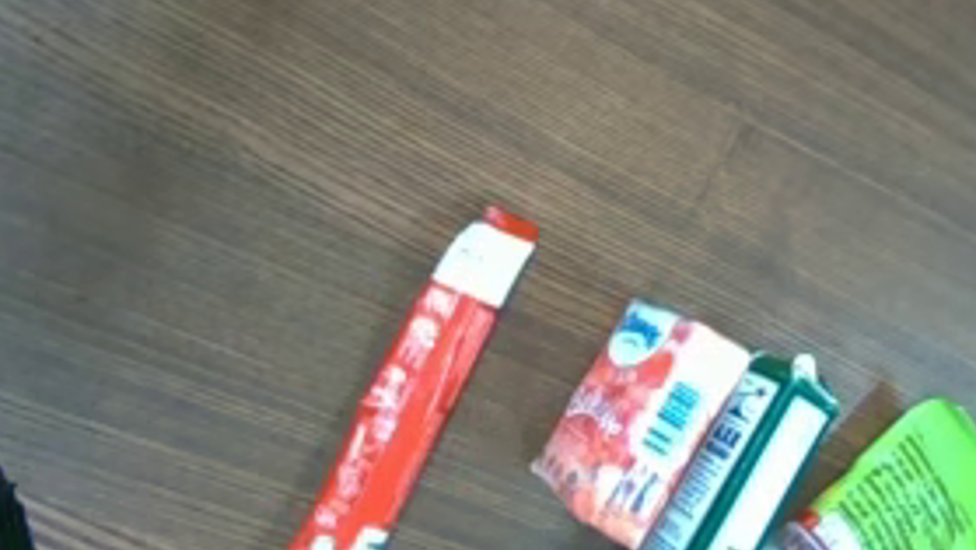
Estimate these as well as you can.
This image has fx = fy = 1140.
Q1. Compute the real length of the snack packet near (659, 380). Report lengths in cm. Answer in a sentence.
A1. The estimate for the length of the snack packet near (659, 380) is 7.2 cm.

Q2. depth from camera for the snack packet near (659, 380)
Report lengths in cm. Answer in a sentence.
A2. The distance between the lens and the snack packet near (659, 380) is 37.2 cm.

